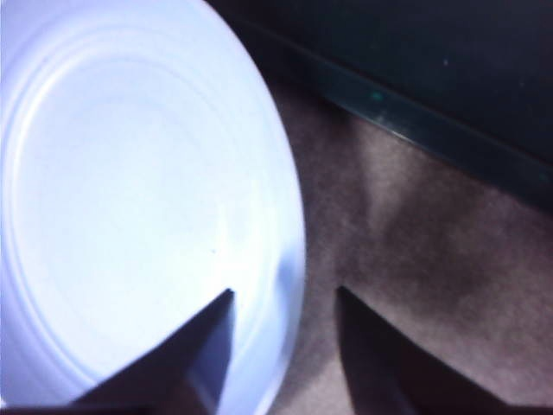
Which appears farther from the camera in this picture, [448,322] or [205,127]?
[205,127]

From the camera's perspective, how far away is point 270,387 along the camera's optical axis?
0.394 ft

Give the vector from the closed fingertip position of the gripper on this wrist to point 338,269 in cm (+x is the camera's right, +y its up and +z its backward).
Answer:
(1.8, 0.8, -0.8)

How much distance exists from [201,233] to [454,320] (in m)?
0.09

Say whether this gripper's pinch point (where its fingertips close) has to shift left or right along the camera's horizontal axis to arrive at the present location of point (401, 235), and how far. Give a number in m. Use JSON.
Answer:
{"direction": "right", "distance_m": 0.036}

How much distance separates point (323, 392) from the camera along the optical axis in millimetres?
137

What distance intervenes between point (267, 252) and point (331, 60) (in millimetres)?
66

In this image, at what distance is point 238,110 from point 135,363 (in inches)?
3.24

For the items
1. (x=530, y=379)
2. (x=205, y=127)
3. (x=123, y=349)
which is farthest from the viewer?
(x=123, y=349)

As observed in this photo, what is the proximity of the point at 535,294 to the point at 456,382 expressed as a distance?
0.05m

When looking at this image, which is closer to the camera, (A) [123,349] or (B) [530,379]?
(B) [530,379]

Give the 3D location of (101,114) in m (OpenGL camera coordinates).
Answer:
(-0.075, 0.038, -0.161)

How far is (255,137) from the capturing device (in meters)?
0.13

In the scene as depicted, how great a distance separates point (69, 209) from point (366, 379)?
0.491 ft

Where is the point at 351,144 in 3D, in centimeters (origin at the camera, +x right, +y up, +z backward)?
(2.2, 2.0, -12.7)

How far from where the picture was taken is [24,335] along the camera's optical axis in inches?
7.27

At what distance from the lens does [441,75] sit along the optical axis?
0.365 feet

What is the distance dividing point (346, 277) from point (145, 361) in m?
0.07

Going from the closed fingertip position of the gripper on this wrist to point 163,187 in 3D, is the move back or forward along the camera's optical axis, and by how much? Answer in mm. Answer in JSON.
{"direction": "forward", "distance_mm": 30}

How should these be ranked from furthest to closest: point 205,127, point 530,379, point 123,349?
point 123,349
point 205,127
point 530,379

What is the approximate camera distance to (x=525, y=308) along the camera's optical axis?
0.11 m

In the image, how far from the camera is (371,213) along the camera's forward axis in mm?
125

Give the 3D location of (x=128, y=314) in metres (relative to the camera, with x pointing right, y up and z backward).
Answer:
(-0.066, -0.046, -0.168)

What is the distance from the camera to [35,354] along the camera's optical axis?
182 mm

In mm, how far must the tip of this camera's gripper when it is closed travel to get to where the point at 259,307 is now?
15

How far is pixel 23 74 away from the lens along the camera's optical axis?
0.17 metres

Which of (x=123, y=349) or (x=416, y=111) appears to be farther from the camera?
(x=123, y=349)
